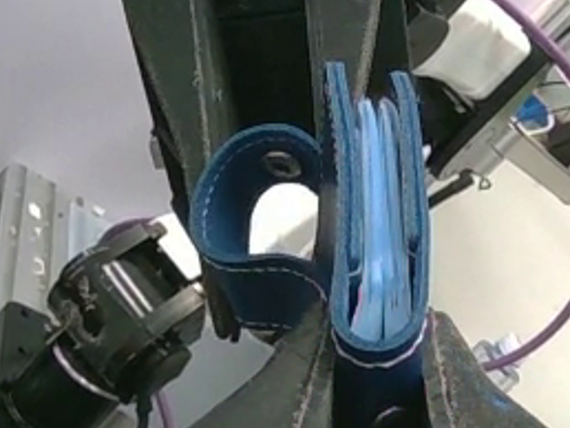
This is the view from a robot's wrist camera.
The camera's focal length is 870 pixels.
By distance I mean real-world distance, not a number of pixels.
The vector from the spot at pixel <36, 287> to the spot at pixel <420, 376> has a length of 62.4 centimetres.
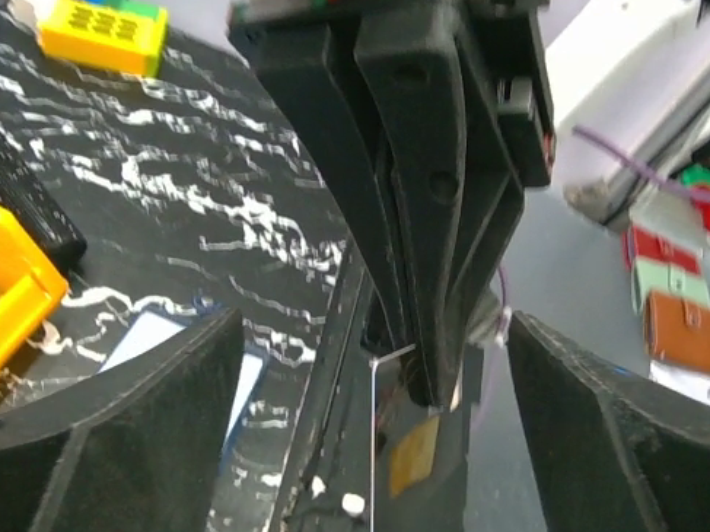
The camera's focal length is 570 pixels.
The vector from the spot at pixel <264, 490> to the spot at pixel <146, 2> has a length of 59.9 centimetres.
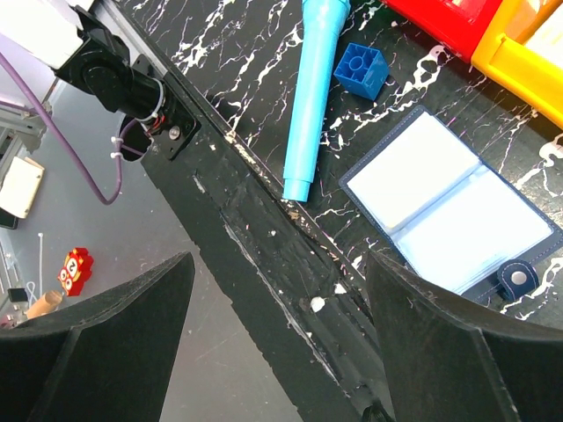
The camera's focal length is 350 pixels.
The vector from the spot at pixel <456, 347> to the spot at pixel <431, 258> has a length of 23.2 centimetres.
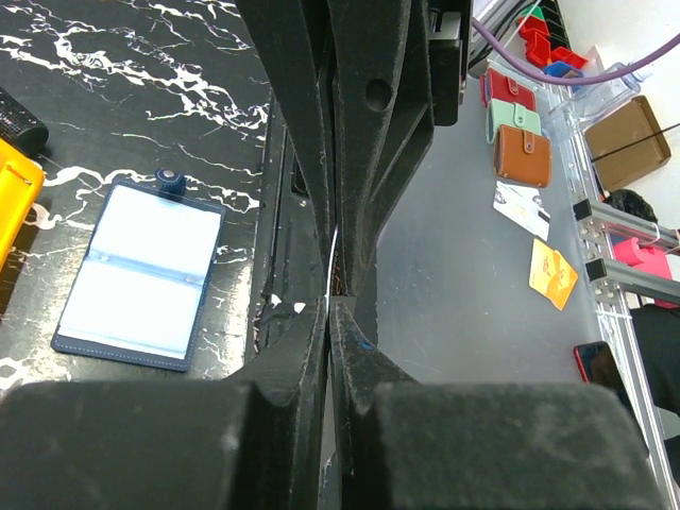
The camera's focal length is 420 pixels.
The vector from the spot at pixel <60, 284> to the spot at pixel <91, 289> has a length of 2.7 centimetres.
